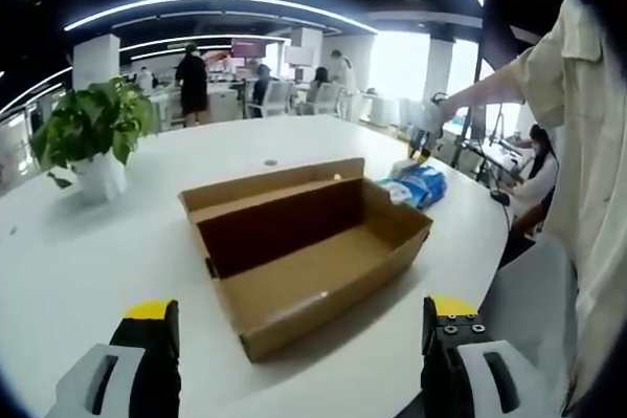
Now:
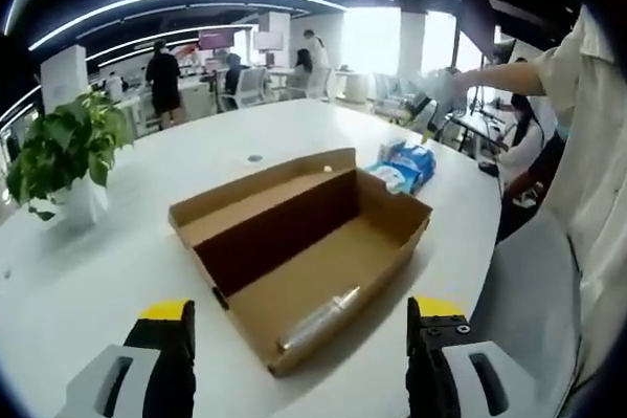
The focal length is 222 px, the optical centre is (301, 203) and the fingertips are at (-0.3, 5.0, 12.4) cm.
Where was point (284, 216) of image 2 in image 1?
[288, 211]
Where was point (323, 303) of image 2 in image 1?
[313, 297]
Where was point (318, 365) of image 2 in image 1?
[298, 355]
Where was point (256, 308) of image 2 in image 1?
[246, 292]
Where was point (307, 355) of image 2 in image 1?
[285, 343]
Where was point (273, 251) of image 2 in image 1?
[273, 244]
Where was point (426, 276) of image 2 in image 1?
[423, 286]
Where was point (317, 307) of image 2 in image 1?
[306, 300]
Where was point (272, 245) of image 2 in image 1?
[273, 237]
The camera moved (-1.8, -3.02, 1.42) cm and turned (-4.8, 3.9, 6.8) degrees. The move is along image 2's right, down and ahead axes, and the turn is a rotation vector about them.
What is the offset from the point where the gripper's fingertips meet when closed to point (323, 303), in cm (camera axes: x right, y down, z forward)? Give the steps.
Match in image 1: (313, 297)
Lens distortion: small
Corrected for the turn = (313, 297) rotated by (4.8, -3.9, -6.8) degrees = (307, 274)
Disparity in y = 274 − 303 = -29 px
Pixels from centre = 274 − 203 = 71 px
Depth = (focal length × move down − pixels from centre × move ahead) / disparity = (222 × (-3.02) − 71 × 1.42) / (-29) = (-670.44 − 100.82) / (-29) = -771.26 / (-29) = 26.6 cm
Right of the camera ≈ 2.9 cm
Down from the camera ≈ 13.0 cm
Offset = (right, down, depth) − fingertips = (2.9, 13.0, 26.6) − (-0.3, 5.0, 12.4) = (3.2, 8.0, 14.2) cm
Would the fingertips close on that exact spot? no
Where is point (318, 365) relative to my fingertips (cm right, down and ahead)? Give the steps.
Match in image 1: (298, 355)
Lens distortion: too large to triangulate
Depth by eye ≈ 20.0 cm
Right of the camera ≈ 1.9 cm
Down from the camera ≈ 18.2 cm
Offset = (right, down, depth) − fingertips = (1.9, 18.2, 20.0) − (-0.3, 5.0, 12.4) = (2.2, 13.2, 7.6) cm
Would the fingertips close on that exact spot? no
